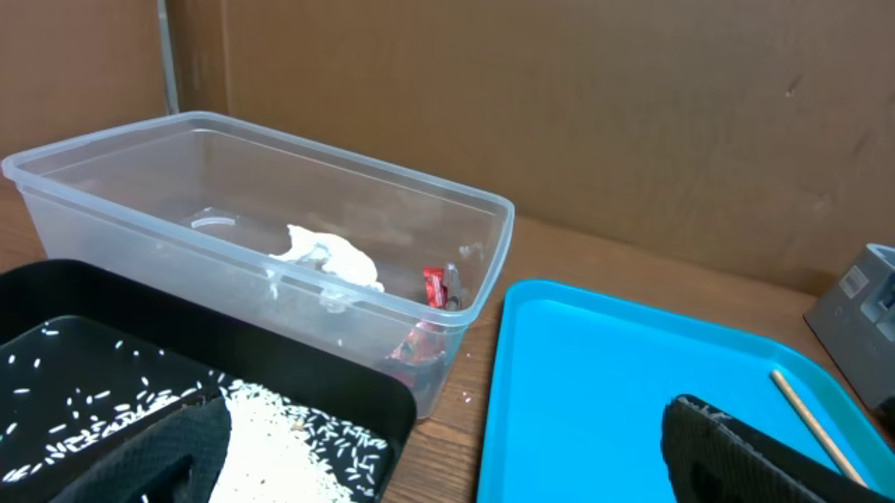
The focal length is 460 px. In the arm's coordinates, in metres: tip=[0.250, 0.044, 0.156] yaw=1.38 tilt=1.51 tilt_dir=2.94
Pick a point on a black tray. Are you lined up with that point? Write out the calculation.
Black tray: at (63, 294)
Going straight down, the gripper lands: below the image
Error right in the image: about -0.231 m
Error up in the image: about 0.182 m
Image right, in the arm's axes = (cos(yaw), sin(yaw)) = (cos(1.38), sin(1.38)) = (0.190, 0.982)
Image up, in the arm's axes = (-sin(yaw), cos(yaw)) = (-0.982, 0.190)
Move = error right * image right + error up * image up = -0.231 * (0.190, 0.982) + 0.182 * (-0.982, 0.190) = (-0.223, -0.192) m
Goal = tip + move = (0.250, 0.044) + (-0.223, -0.192) = (0.027, -0.148) m
Length of the move = sqrt((-0.223)^2 + (-0.192)^2) = 0.294 m
Lined up (within 0.02 m)? 0.294 >= 0.02, so no
